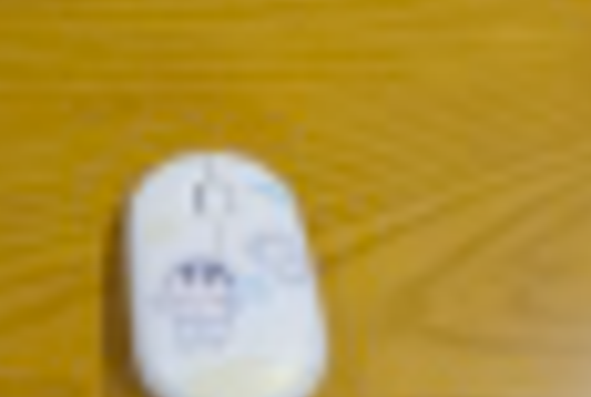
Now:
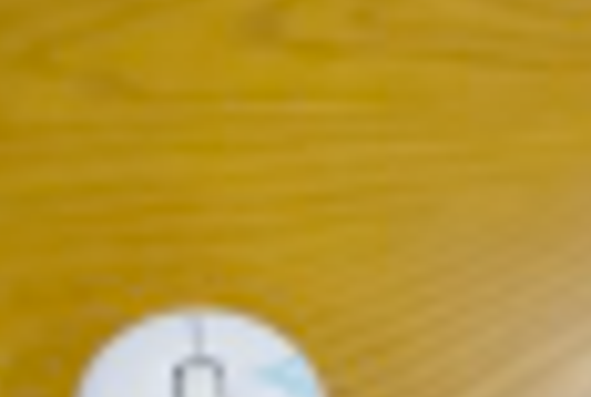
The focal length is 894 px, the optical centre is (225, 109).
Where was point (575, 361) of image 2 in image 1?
[510, 195]
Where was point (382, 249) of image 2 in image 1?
[363, 99]
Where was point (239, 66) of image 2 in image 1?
out of view
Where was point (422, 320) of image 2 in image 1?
[389, 151]
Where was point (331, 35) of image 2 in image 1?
out of view
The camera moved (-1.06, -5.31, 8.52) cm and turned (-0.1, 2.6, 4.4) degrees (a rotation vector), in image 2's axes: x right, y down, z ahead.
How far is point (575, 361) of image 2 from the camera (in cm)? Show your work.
Same point in image 1: (510, 195)
Lens distortion: too large to triangulate
Depth ≈ 25.3 cm
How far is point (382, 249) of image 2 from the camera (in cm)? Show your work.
Same point in image 1: (363, 99)
Lens distortion: small
Without the rotation = (363, 99) rotated by (0.1, -2.6, -4.4) degrees = (321, 89)
Parallax in y = 89 - 249 = -160 px
Pixels from centre = 89 - 109 = -20 px
Depth = (focal length * move down - pixels from centre * move ahead) / parallax = (894 * (-5.31) - (-20) * 8.52) / (-160) = (-4747.14 - (-170.4)) / (-160) = -4576.74 / (-160) = 28.6 cm
